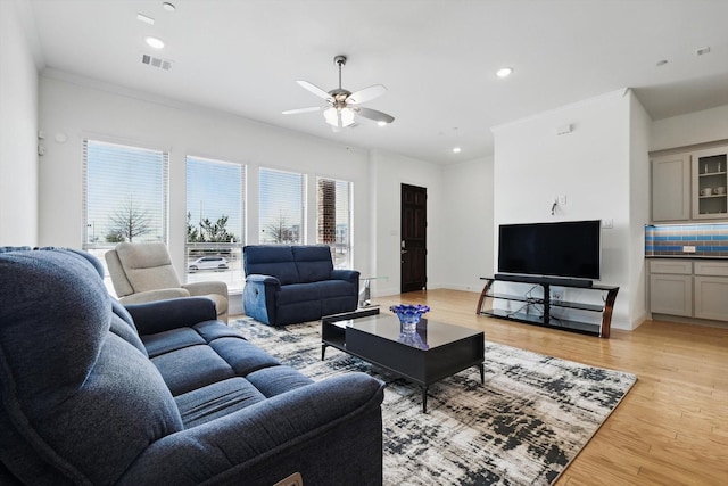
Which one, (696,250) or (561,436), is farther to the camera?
(696,250)

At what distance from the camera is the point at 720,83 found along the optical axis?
374 cm

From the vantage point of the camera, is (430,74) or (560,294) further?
(560,294)

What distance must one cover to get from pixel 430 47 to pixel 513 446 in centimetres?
326

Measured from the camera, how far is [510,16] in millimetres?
2703

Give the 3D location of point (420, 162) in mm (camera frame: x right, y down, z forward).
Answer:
(1273, -1826, 7426)

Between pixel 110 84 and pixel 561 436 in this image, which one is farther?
pixel 110 84

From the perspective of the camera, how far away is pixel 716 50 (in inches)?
124

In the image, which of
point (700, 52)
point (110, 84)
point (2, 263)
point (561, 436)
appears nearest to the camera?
point (2, 263)

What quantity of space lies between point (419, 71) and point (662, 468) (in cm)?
367

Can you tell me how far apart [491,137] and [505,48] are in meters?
2.78

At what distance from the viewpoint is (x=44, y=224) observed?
11.8 feet

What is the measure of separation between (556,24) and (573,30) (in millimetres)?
204

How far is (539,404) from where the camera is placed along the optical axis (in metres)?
2.20

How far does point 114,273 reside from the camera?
10.7 ft

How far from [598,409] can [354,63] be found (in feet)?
11.8

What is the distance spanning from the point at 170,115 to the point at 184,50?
1.41 meters

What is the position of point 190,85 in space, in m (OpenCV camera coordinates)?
(-2.08, -1.88, 3.94)

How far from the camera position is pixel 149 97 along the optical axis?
417 cm

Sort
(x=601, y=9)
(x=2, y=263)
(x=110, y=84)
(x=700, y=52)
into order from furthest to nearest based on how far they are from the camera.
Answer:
1. (x=110, y=84)
2. (x=700, y=52)
3. (x=601, y=9)
4. (x=2, y=263)

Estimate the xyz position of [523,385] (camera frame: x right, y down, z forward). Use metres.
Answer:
(1.21, 1.07, 2.48)

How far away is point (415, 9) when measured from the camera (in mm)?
2635

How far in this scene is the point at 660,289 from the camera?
4.54m
